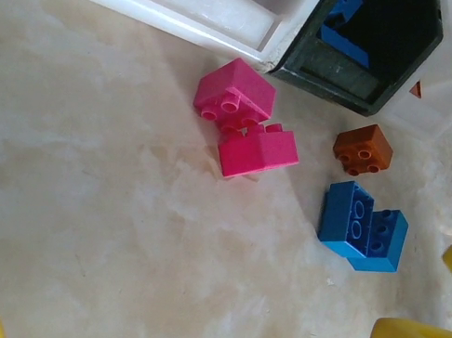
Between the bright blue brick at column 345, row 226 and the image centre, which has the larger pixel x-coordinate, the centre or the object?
the object
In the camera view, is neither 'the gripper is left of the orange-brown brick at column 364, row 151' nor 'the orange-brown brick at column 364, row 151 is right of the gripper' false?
yes
